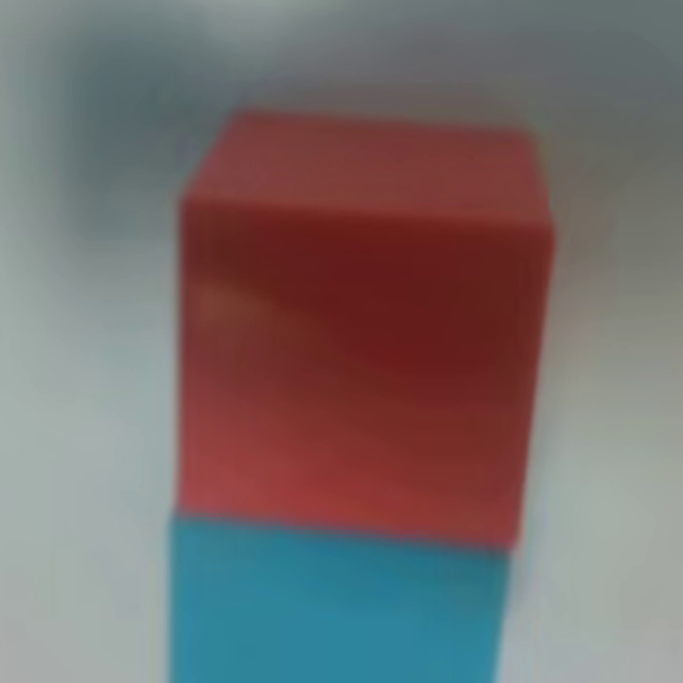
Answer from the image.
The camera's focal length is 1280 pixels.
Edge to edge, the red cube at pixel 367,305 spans 4 centimeters.
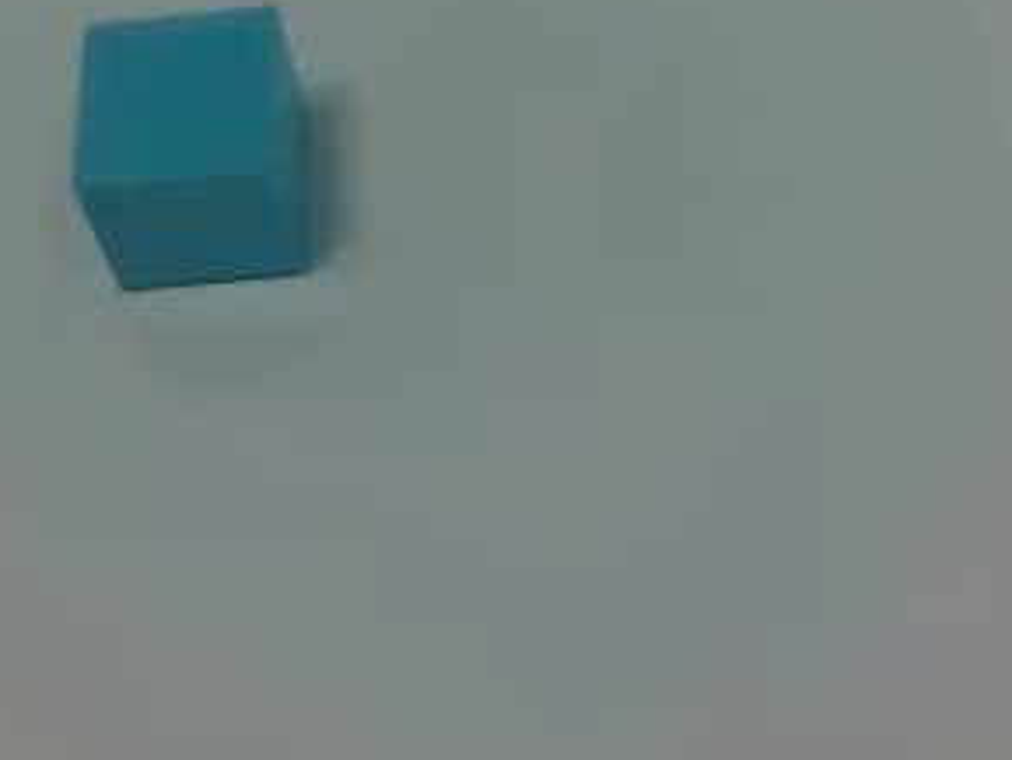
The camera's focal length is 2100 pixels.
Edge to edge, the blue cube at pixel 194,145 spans 5 centimeters.
